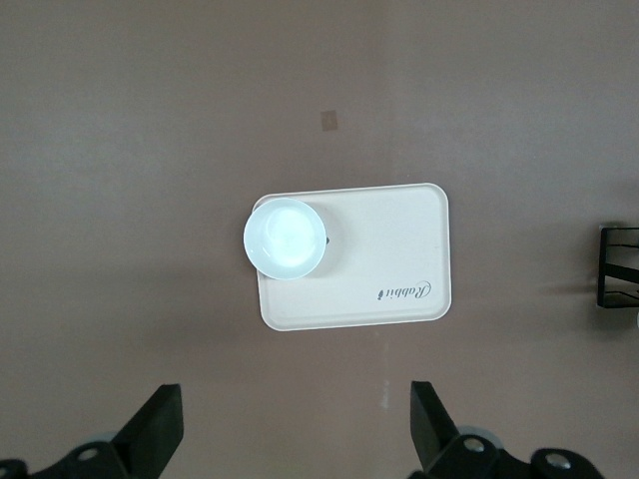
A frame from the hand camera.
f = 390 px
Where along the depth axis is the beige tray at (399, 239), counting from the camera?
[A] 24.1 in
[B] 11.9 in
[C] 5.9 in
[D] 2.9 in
A
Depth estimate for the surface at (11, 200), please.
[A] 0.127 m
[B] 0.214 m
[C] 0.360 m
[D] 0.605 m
D
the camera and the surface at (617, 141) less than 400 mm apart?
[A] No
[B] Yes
A
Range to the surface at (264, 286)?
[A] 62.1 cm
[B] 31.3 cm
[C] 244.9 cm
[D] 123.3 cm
A
